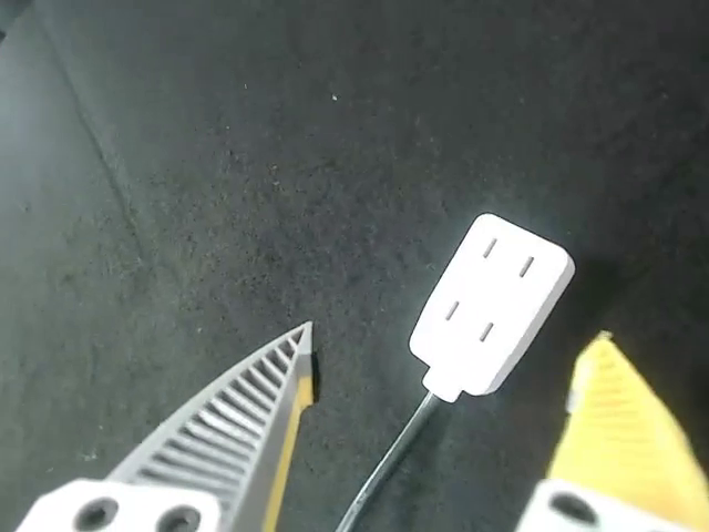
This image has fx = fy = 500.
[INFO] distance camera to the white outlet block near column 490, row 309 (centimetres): 14.2
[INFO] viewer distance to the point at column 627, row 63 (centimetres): 16.0
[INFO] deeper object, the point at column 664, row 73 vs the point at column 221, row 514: point at column 664, row 73
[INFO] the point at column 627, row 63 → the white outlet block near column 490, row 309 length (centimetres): 9.2
